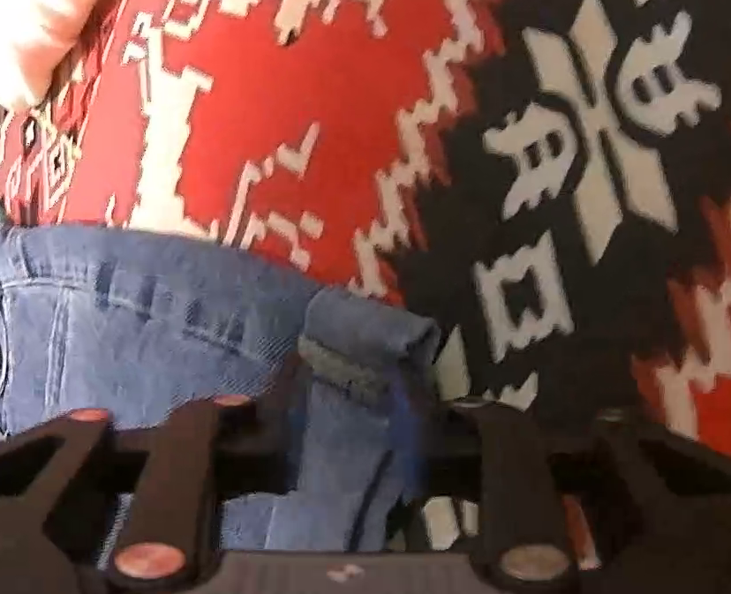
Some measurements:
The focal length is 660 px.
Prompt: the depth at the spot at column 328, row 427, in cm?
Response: 18.1 cm

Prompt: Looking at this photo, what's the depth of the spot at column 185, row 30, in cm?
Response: 25.2 cm

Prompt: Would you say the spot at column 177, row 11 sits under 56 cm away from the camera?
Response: yes

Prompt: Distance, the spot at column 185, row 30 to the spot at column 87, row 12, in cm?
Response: 8.6 cm

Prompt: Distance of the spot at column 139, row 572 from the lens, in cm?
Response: 5.5 cm

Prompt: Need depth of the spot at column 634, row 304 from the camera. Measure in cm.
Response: 13.9 cm

